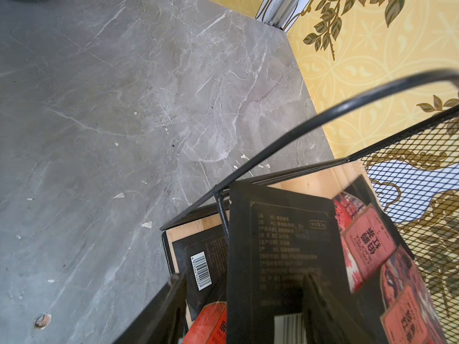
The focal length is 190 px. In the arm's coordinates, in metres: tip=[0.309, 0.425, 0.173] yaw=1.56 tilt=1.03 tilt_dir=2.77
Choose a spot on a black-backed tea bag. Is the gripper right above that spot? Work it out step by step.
Black-backed tea bag: pixel (281, 244)
Going straight down, the gripper lands at: (242, 283)
Error right in the picture: about 0.017 m
Error up in the picture: about 0.017 m
Picture right, in the arm's axes = (cos(yaw), sin(yaw)) = (cos(1.56), sin(1.56)) = (0.011, 1.000)
Picture up, in the arm's axes = (-sin(yaw), cos(yaw)) = (-1.000, 0.011)
Move = error right * picture right + error up * picture up = 0.017 * (0.011, 1.000) + 0.017 * (-1.000, 0.011) = (-0.017, 0.017) m
New position = tip + move = (0.309, 0.425) + (-0.017, 0.017) = (0.292, 0.442) m
Length of the move = sqrt((-0.017)^2 + 0.017^2) = 0.024 m
Lined up (within 0.02 m)? 0.024 >= 0.02, so no
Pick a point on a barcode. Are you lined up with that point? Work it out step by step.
Barcode: pixel (201, 268)
Going straight down, the gripper lands at: (242, 283)
Error right in the picture: about 0.031 m, ignoring height (the point only appears left of the landing spot because of the viewpoint)
Error up in the picture: about 0.010 m
Picture right, in the arm's axes = (cos(yaw), sin(yaw)) = (cos(1.56), sin(1.56)) = (0.011, 1.000)
Picture up, in the arm's axes = (-sin(yaw), cos(yaw)) = (-1.000, 0.011)
Move = error right * picture right + error up * picture up = 0.031 * (0.011, 1.000) + 0.010 * (-1.000, 0.011) = (-0.010, 0.031) m
New position = tip + move = (0.309, 0.425) + (-0.010, 0.031) = (0.299, 0.456) m
Length of the move = sqrt((-0.010)^2 + 0.031^2) = 0.033 m
Lined up (within 0.02 m)? 0.033 >= 0.02, so no
